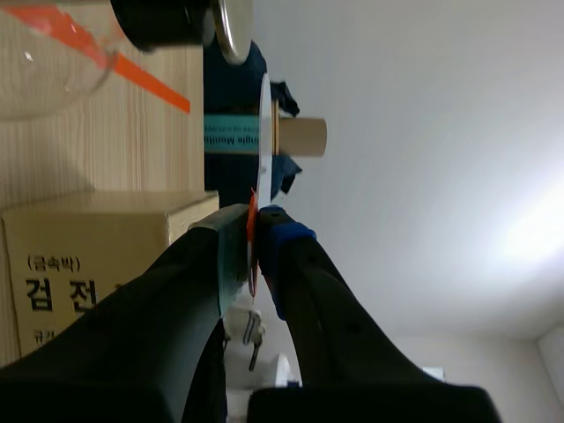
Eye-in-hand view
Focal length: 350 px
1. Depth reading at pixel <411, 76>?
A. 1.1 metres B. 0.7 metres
A
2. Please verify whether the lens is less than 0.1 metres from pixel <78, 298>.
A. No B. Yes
A
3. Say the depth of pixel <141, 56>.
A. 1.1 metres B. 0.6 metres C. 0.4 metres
C
